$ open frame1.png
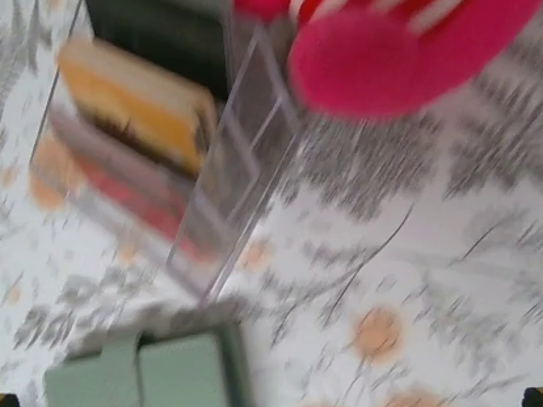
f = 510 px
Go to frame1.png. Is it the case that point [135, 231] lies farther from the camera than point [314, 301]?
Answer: yep
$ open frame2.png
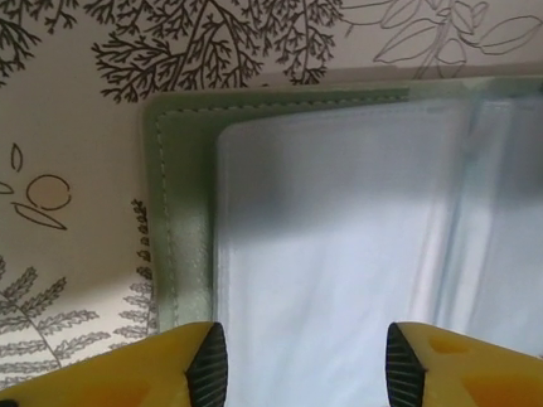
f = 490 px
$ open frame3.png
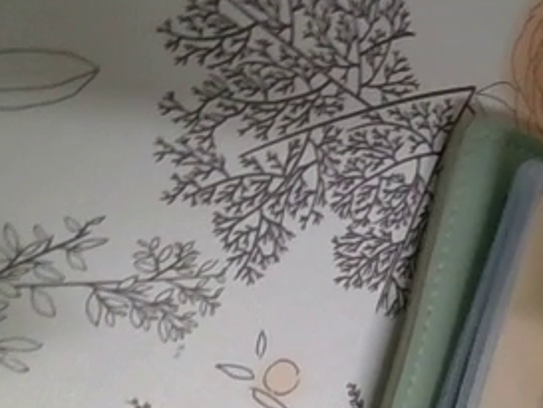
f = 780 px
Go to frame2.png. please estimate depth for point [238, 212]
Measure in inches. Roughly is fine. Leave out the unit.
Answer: 4
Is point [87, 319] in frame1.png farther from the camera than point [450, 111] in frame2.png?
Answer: yep
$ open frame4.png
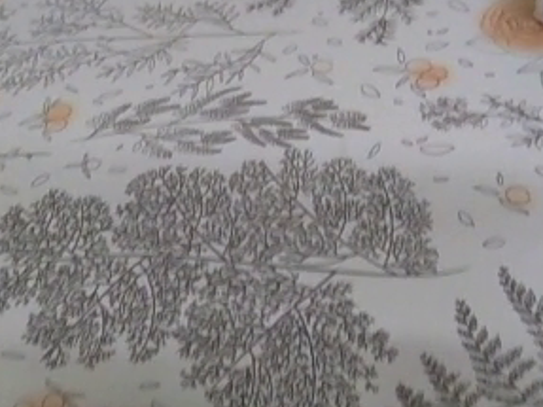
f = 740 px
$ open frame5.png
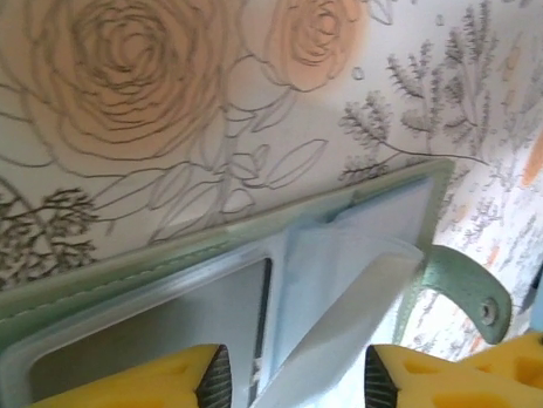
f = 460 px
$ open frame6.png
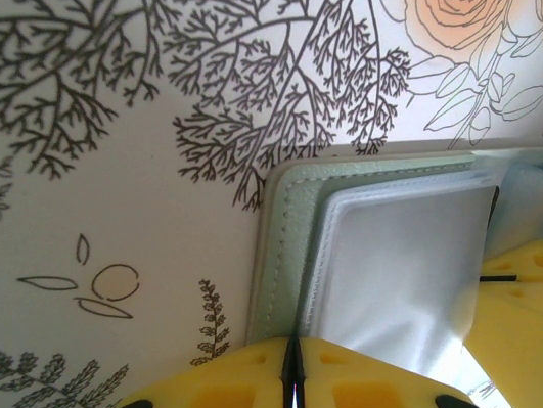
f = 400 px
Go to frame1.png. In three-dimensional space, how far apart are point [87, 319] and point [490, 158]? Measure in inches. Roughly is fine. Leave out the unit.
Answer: 9
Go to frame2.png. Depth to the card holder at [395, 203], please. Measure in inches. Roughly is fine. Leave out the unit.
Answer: 5
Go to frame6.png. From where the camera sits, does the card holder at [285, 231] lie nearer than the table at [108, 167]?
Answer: nope
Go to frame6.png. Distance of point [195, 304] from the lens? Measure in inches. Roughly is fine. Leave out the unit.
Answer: 3
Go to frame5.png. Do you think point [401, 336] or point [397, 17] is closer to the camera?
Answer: point [397, 17]
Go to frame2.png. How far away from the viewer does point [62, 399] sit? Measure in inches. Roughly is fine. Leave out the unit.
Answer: 3
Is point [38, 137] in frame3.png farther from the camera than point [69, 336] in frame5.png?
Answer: yep
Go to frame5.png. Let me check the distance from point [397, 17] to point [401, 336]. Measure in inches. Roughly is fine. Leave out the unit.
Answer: 6
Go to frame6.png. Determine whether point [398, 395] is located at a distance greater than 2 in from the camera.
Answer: yep
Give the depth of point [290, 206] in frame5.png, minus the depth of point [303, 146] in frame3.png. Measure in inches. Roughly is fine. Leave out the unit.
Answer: -1
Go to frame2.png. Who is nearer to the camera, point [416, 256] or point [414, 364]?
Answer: point [414, 364]
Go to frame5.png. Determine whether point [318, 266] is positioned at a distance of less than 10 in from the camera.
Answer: yep
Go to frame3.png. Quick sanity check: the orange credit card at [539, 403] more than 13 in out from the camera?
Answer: nope
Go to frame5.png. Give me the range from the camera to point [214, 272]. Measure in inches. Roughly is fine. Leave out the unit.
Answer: 4
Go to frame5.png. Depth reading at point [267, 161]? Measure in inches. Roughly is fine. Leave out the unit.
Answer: 4
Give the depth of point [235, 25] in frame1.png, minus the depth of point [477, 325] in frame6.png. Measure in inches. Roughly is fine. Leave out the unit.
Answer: 3
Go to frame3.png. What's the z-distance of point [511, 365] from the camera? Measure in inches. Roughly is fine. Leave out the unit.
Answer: 6
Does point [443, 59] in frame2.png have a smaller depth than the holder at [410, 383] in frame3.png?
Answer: yep
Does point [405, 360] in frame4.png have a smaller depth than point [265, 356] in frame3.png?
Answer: nope
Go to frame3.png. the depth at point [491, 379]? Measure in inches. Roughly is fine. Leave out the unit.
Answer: 6
